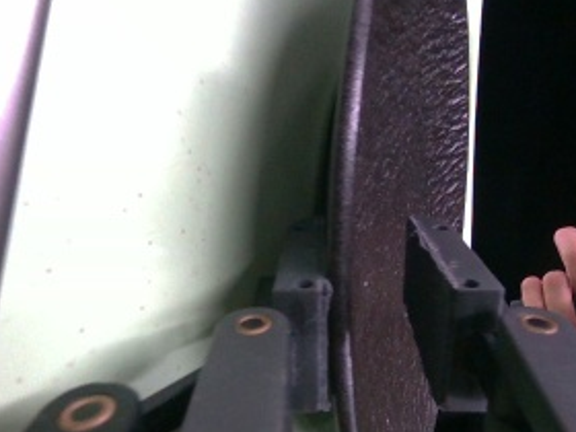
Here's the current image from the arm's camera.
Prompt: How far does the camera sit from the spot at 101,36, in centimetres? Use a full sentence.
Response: The spot at 101,36 lies at roughly 6.4 centimetres from the camera.

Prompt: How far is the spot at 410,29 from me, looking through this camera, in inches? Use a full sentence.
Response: The distance from the camera to the spot at 410,29 is 5.9 inches.

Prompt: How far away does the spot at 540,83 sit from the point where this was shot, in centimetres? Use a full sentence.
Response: The distance from the camera to the spot at 540,83 is 84.5 centimetres.

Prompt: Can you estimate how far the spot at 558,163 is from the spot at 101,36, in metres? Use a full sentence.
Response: A straight line from the spot at 101,36 to the spot at 558,163 would be 0.961 metres long.

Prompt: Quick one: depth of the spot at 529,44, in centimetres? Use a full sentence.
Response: The camera is separated from the spot at 529,44 by 85.0 centimetres.

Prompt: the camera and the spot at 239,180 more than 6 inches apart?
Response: no

